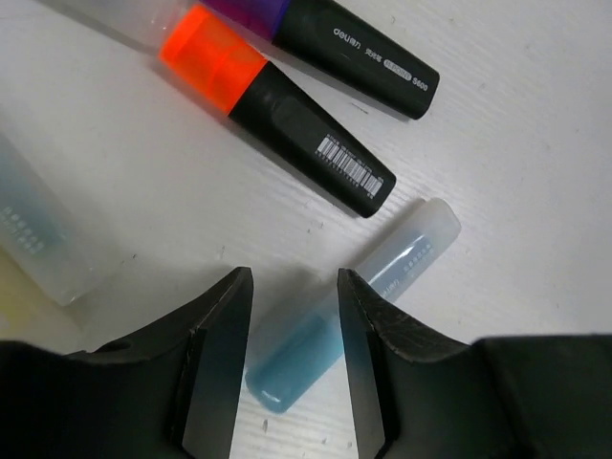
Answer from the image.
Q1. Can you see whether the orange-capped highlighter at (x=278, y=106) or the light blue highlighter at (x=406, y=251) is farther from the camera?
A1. light blue highlighter

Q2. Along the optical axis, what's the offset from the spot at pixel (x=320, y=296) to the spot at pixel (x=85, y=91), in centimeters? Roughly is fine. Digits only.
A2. -3

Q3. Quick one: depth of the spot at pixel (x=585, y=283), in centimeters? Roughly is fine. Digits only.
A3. 21

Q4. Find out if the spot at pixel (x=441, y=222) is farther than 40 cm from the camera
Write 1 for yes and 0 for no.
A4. 0

